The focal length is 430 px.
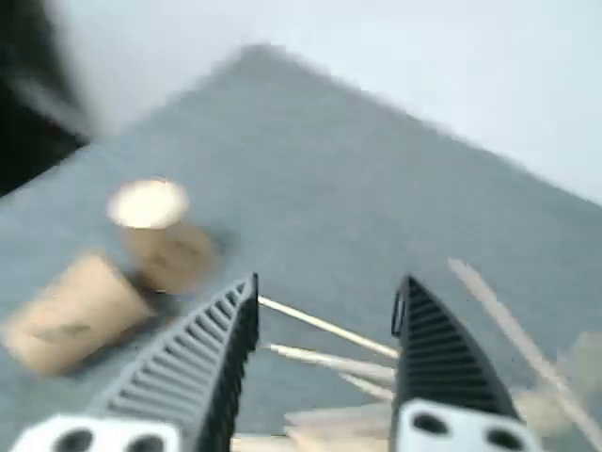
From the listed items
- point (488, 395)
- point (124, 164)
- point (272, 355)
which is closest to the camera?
point (488, 395)

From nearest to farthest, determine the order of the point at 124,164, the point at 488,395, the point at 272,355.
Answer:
the point at 488,395 → the point at 272,355 → the point at 124,164

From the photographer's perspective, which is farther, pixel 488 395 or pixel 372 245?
pixel 372 245

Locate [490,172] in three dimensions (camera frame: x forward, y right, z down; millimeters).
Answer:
(442, 204, -50)

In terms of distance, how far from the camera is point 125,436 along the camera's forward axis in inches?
2.75

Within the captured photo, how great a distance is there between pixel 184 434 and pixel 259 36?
584 millimetres

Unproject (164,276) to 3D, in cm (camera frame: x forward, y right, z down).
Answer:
(36.8, -11.0, 4.7)

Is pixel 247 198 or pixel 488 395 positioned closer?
pixel 488 395

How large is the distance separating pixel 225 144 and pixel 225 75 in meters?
0.109

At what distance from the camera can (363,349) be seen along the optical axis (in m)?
0.330

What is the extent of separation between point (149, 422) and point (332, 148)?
0.397 metres

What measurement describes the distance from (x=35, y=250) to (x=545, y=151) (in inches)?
20.42

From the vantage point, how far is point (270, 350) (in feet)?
1.063

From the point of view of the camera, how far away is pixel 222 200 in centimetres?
41.3

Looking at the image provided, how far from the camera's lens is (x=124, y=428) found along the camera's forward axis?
0.235 feet

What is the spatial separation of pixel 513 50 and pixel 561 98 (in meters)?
0.065

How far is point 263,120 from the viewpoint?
476 millimetres

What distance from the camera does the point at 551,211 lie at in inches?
16.69

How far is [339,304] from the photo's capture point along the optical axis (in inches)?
13.87

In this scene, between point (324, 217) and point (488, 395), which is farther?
point (324, 217)

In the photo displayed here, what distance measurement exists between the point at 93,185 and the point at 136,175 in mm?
44

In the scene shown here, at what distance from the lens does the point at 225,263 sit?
37.2 cm

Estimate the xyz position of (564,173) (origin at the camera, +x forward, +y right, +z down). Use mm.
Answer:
(456, 289, -51)
